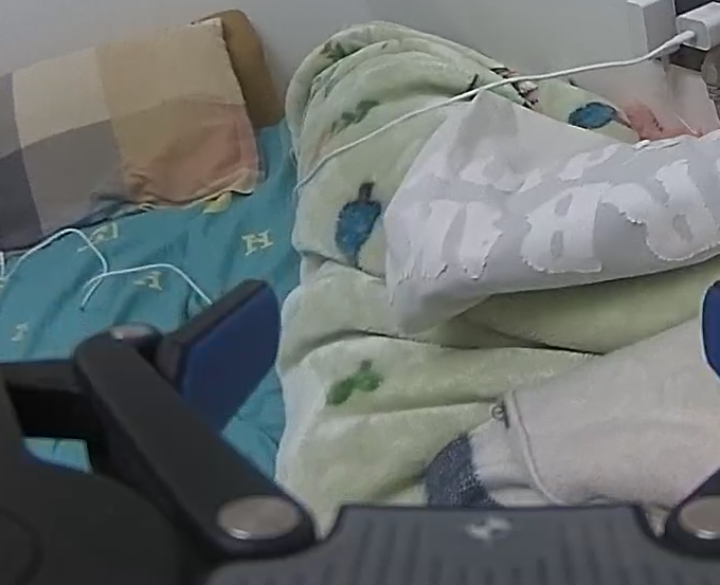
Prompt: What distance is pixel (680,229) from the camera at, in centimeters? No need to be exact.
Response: 38cm.

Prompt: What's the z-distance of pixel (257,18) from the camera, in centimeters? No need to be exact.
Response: 156cm.

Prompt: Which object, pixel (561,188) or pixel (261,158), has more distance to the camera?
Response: Pixel (261,158).

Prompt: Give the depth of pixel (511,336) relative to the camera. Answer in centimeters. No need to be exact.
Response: 47cm.

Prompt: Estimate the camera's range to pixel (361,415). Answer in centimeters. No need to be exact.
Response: 48cm.

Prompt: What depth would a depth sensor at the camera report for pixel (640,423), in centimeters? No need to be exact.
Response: 33cm.

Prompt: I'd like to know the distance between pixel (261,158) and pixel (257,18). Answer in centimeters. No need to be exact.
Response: 44cm.

